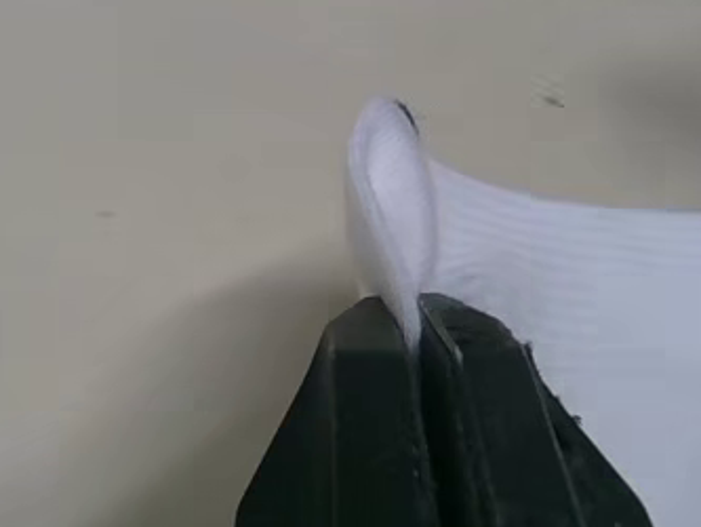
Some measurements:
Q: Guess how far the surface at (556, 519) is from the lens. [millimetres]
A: About 62 millimetres.
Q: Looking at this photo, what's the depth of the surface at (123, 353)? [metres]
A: About 0.157 metres.
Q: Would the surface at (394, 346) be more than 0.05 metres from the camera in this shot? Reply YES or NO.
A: YES.
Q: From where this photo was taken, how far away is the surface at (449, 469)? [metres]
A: About 0.068 metres.
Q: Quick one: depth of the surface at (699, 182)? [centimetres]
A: About 26.7 centimetres.
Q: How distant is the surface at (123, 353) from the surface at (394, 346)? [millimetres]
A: About 92 millimetres.
